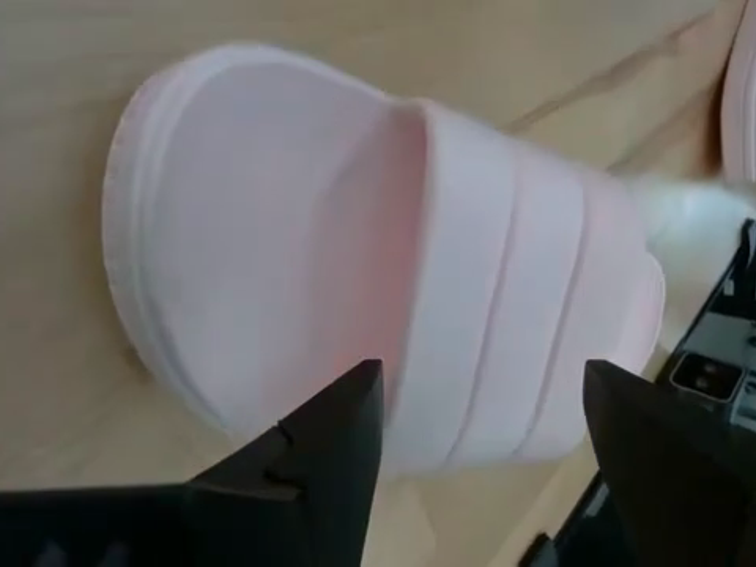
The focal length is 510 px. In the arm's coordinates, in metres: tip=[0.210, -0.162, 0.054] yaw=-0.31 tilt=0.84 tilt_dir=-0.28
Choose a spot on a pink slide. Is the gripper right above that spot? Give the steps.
Pink slide: at (337, 229)
Going straight down, the gripper lands at: (440, 359)
Gap right in the image ~ -0.003 m
Gap up in the image ~ 0.027 m
Image right, in the arm's axes = (cos(yaw), sin(yaw)) = (cos(-0.31), sin(-0.31)) = (0.952, -0.305)
Image up, in the arm's axes = (-sin(yaw), cos(yaw)) = (0.305, 0.952)
Move = gap right * image right + gap up * image up = -0.003 * (0.952, -0.305) + 0.027 * (0.305, 0.952) = (0.005, 0.027) m
New position = tip + move = (0.210, -0.162) + (0.005, 0.027) = (0.215, -0.135) m
Length of the move = sqrt(0.005**2 + 0.027**2) = 0.027 m
Lined up (within 0.02 m)? 0.027 >= 0.02, so no
